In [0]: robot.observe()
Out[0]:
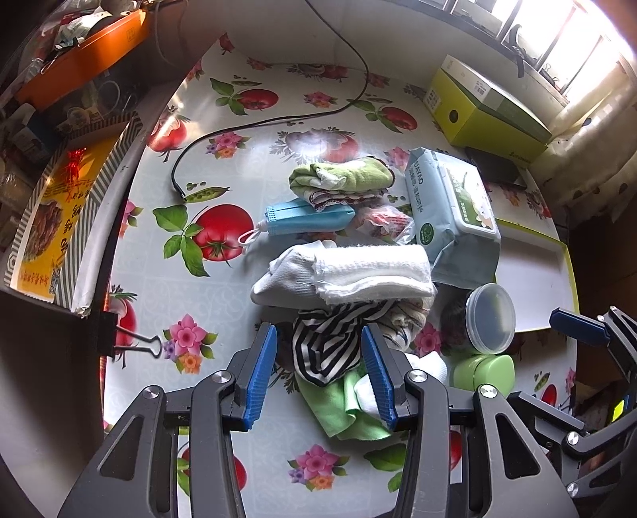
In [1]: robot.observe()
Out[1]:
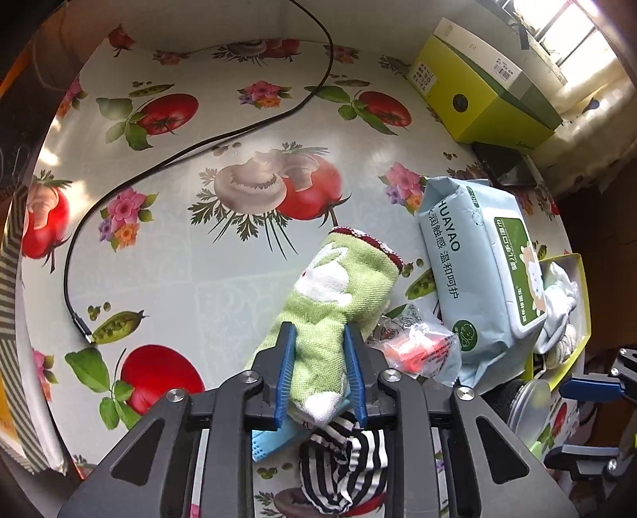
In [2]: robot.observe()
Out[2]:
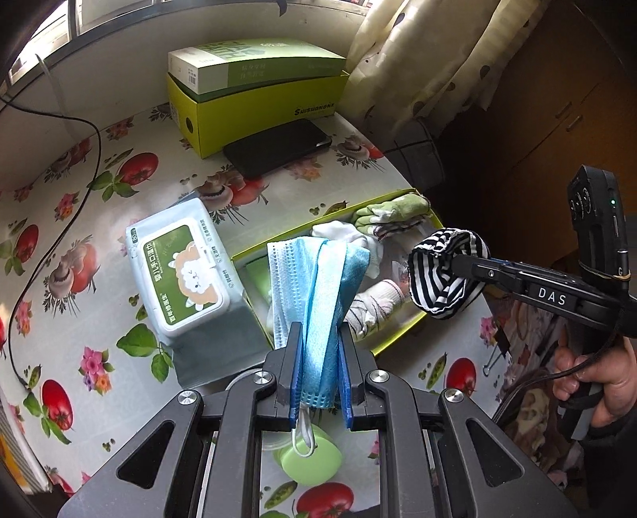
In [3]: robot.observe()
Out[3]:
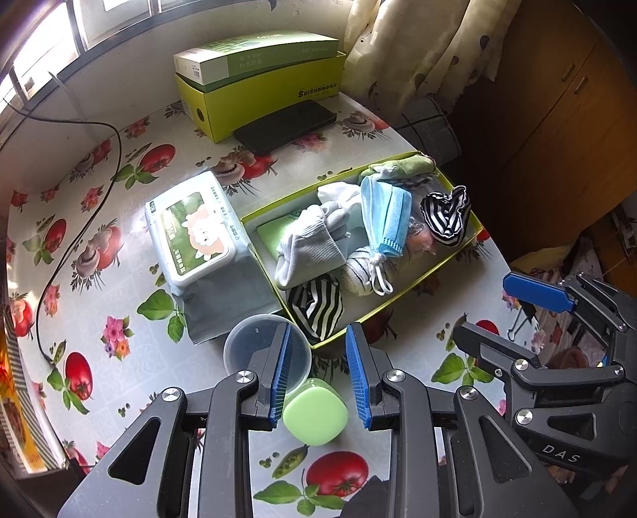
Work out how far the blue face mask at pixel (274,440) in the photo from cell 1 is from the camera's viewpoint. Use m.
0.114 meters.
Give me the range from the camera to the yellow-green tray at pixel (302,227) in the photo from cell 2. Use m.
0.263 meters.
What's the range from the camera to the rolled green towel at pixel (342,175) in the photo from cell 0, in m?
0.212 meters.
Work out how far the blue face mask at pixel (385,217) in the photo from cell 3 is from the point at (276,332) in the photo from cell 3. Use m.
0.157 meters.
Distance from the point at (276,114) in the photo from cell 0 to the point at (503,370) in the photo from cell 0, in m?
0.441 meters.
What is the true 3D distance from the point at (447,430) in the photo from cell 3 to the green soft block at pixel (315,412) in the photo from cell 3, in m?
0.130 meters.
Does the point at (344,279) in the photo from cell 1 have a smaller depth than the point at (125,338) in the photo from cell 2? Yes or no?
Yes.
